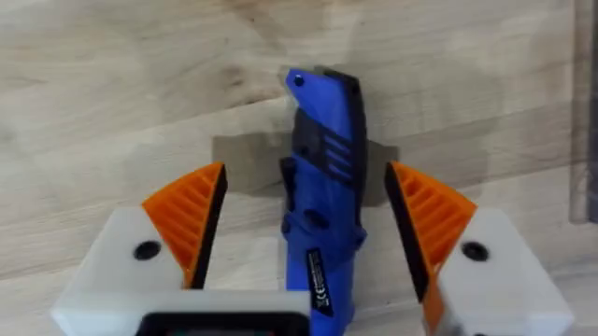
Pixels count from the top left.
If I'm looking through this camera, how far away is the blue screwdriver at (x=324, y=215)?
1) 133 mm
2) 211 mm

2

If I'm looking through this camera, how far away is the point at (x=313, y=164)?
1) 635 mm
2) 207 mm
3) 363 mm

2

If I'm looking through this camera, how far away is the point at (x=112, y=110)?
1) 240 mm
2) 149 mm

1

